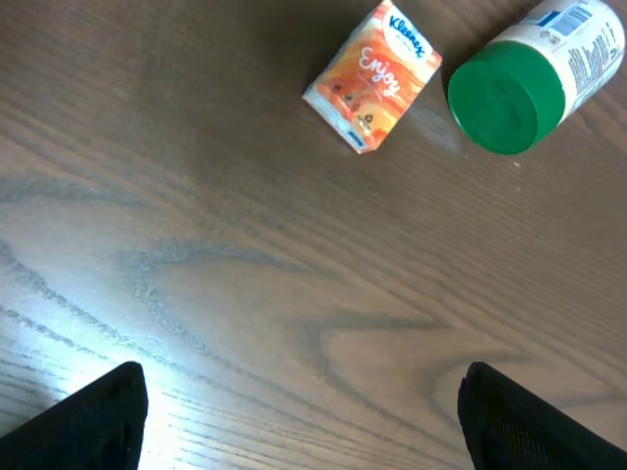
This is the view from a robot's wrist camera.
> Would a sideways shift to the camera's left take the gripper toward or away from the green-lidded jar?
Away from.
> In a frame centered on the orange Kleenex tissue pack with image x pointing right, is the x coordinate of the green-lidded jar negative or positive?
Positive.
